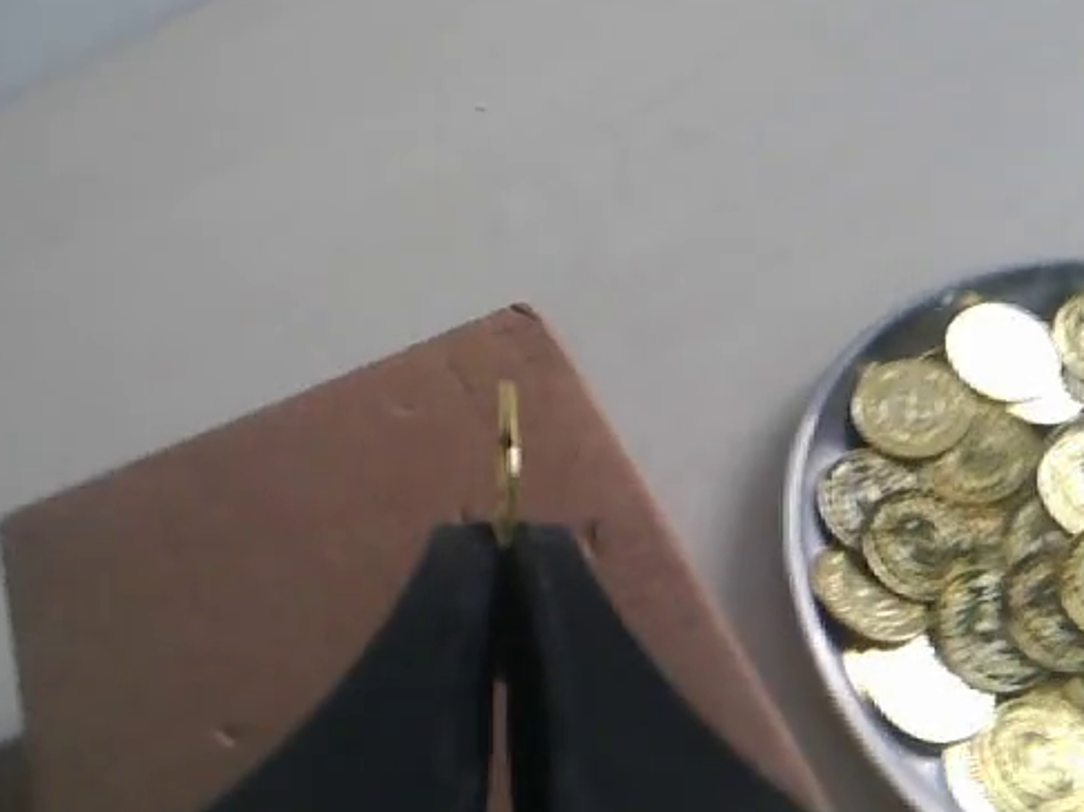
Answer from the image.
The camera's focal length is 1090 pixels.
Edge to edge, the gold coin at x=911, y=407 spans 3.8 cm.
